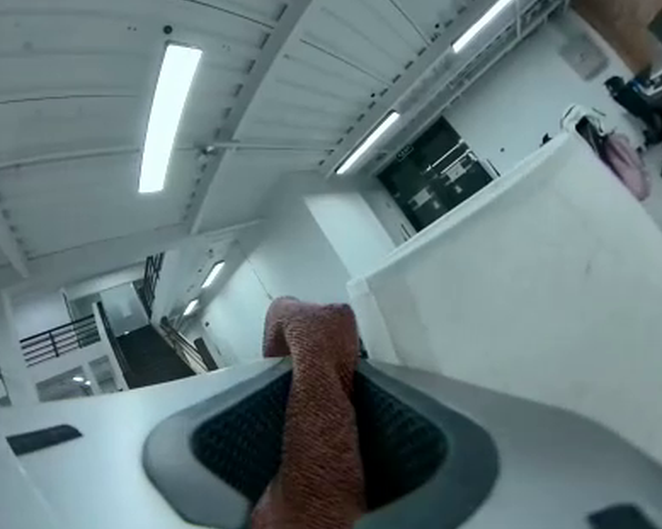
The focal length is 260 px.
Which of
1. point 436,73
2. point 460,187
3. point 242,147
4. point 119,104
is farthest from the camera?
point 460,187

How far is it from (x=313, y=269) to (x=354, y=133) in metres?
2.06

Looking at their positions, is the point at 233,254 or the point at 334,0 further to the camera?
the point at 233,254

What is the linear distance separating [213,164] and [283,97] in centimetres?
96.5

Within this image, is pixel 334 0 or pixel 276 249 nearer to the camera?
pixel 334 0

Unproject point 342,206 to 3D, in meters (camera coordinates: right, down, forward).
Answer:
(0.188, -0.896, 3.907)

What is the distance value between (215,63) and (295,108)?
108.8 cm

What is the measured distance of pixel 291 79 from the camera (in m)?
1.99

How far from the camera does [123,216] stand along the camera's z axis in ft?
7.54

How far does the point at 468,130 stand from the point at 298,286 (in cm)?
396.9

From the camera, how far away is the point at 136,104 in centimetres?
134.3

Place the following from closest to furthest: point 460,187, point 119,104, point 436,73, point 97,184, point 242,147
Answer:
point 119,104
point 97,184
point 242,147
point 436,73
point 460,187

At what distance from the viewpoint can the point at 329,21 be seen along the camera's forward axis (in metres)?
1.56

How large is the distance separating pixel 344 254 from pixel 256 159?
167.4 centimetres

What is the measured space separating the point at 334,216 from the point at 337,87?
1.76 m

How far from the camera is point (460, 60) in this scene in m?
2.82

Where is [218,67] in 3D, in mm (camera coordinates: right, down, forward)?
(-831, -1443, 1472)

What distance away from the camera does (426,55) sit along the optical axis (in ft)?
8.10

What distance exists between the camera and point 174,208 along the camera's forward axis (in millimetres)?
2724

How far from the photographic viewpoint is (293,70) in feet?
6.24

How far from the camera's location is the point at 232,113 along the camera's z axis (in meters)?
1.92

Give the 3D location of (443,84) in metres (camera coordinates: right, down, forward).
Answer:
(1.707, -2.630, 3.103)

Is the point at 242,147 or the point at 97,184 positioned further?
the point at 242,147
